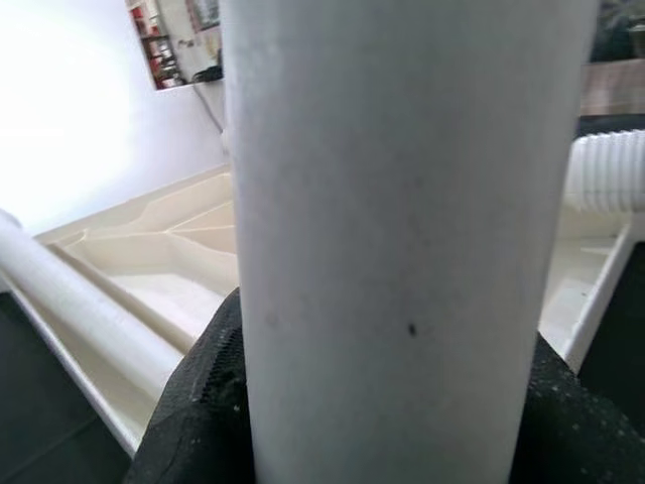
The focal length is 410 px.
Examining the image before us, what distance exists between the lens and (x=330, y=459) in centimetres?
5.5

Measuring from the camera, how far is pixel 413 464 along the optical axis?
55mm

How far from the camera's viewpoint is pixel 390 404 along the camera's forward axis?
5.3cm

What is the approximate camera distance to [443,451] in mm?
55

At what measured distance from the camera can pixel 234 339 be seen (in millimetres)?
66

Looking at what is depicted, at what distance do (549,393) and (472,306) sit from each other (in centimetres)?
2.2

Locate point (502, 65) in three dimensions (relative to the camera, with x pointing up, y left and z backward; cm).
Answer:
(2.0, -2.0, -4.5)

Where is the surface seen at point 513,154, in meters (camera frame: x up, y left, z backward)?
(0.010, -0.023, -0.049)

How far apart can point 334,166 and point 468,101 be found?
17mm

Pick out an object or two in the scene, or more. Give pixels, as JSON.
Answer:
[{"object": "tube wall", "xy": [404, 243]}]

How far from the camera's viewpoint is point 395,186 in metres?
0.05

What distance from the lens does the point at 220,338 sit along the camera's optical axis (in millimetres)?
67

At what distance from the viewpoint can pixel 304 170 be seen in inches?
1.99
